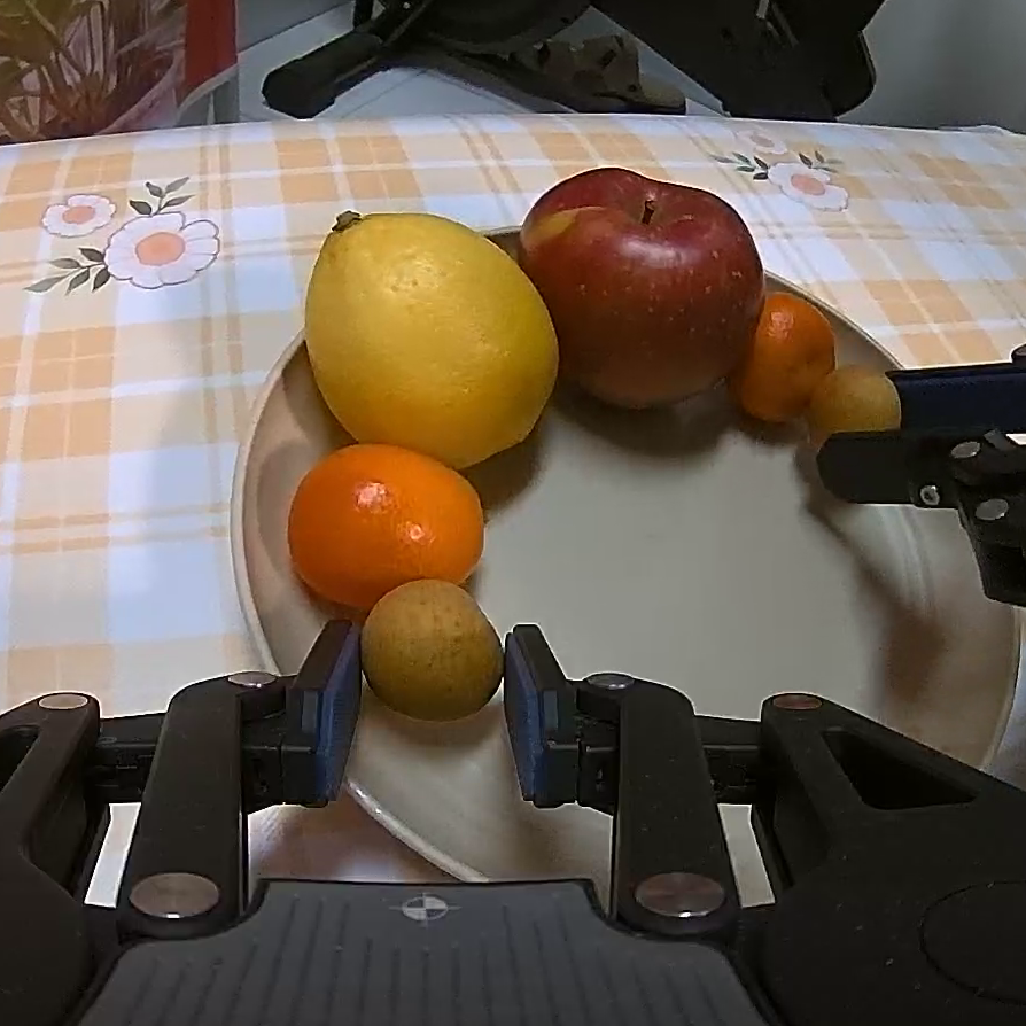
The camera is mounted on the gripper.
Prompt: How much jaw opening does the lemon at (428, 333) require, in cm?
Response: 5.9 cm

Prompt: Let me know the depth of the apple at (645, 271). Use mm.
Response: 194 mm

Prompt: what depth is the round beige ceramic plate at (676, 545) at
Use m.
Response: 0.209 m

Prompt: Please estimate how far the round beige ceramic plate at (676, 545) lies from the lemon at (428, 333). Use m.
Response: 0.085 m

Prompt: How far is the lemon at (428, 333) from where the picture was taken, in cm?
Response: 18.0 cm

